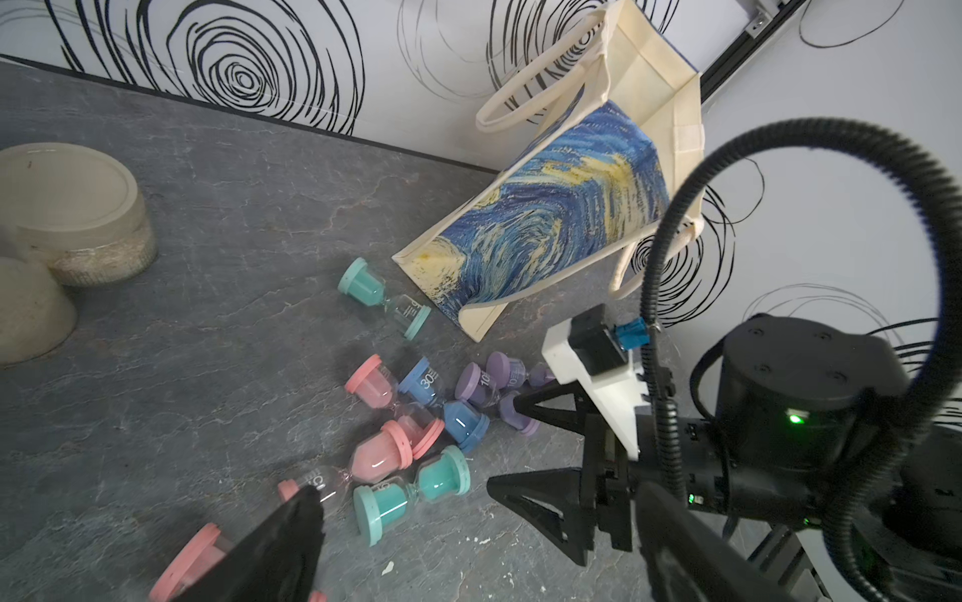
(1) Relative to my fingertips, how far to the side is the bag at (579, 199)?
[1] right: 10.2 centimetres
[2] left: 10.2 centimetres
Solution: 1
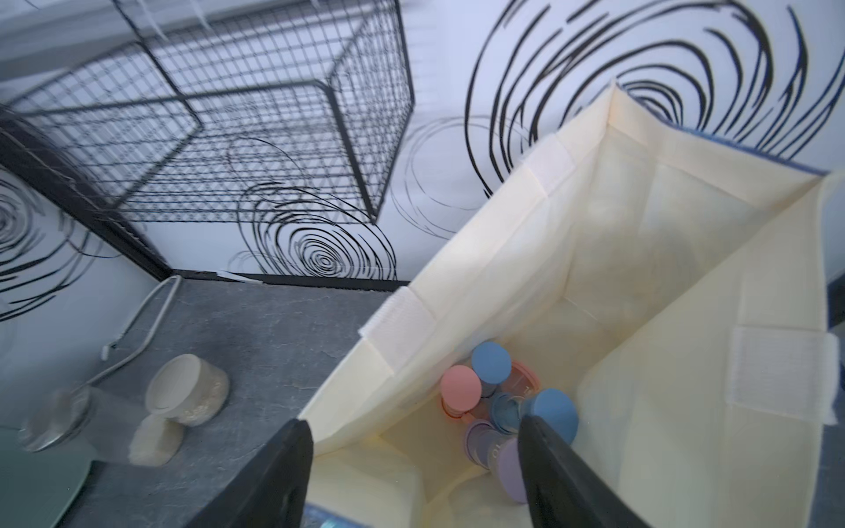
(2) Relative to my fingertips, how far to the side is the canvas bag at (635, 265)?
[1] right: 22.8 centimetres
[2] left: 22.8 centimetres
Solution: 1
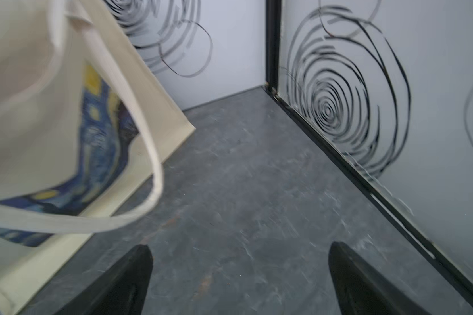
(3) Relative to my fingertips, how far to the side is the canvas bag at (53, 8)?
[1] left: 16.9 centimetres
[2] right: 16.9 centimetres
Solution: 1
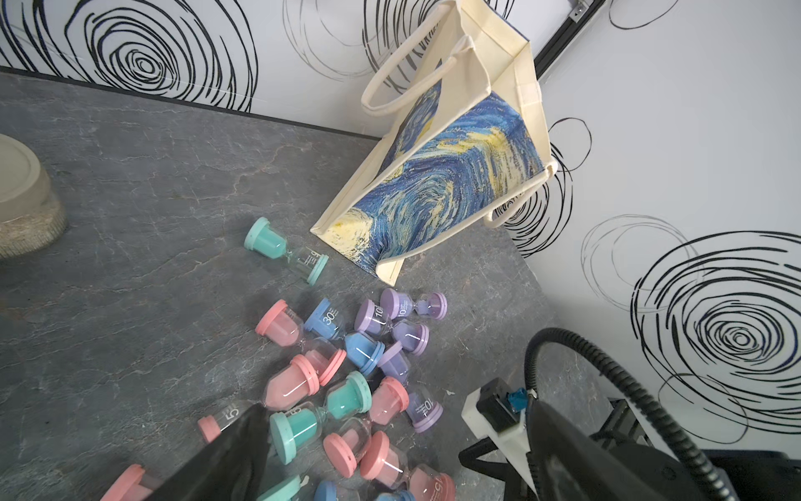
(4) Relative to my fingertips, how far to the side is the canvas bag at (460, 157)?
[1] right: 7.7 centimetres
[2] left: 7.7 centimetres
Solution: 1
